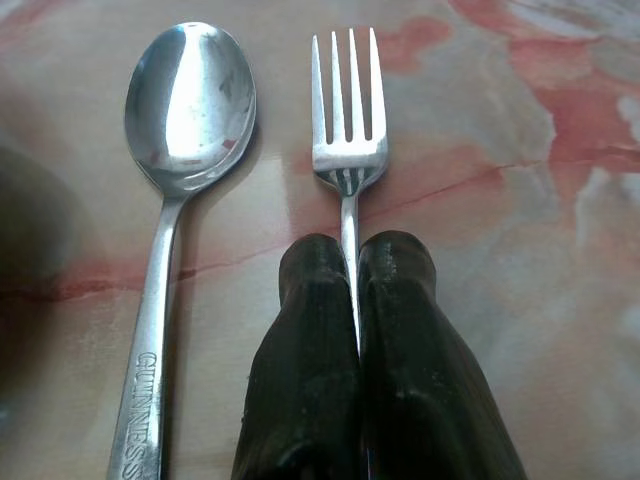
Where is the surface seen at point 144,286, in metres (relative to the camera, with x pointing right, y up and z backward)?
(-0.045, -0.011, -0.103)

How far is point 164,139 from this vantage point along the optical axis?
11.9cm

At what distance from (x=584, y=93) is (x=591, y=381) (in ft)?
0.349

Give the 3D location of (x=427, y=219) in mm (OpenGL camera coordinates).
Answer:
(30, 6, -117)

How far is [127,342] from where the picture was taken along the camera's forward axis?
0.322 feet

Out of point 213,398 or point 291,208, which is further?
point 291,208

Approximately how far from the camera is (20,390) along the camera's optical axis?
0.093 m

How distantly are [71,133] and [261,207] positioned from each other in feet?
0.236

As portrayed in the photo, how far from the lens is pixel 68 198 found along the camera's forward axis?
120mm

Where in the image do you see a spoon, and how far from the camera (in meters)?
(180, 150), 0.118 meters

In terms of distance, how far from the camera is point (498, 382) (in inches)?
3.77

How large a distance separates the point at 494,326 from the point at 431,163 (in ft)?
0.175

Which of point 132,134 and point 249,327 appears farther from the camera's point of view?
point 132,134

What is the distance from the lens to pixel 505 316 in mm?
104

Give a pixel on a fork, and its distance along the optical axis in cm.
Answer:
(349, 154), 12.4 cm

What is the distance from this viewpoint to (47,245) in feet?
0.367

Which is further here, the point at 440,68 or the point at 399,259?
the point at 440,68

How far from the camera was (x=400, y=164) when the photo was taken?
4.98 inches

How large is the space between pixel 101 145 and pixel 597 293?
154mm
